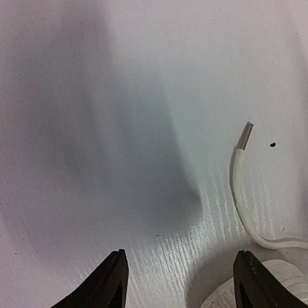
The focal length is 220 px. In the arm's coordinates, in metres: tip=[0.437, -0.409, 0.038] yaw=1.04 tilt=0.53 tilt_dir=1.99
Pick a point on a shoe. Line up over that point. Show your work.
Shoe: pixel (291, 272)
Spot straight below the gripper: (167, 235)
Offset right in the picture ≈ 0.085 m
Offset up in the picture ≈ -0.038 m
Picture right, in the arm's axes = (cos(yaw), sin(yaw)) = (cos(1.04), sin(1.04)) = (0.506, 0.862)
Picture up, in the arm's axes = (-sin(yaw), cos(yaw)) = (-0.862, 0.506)
Move = offset right × picture right + offset up × picture up = 0.085 × (0.506, 0.862) + (-0.038) × (-0.862, 0.506) = (0.076, 0.054) m
Target = tip + move = (0.437, -0.409) + (0.076, 0.054) = (0.513, -0.355) m
Length of the move = √(0.076² + 0.054²) = 0.093 m
Already lined up (within 0.02 m)? 0.093 ≥ 0.02, so no
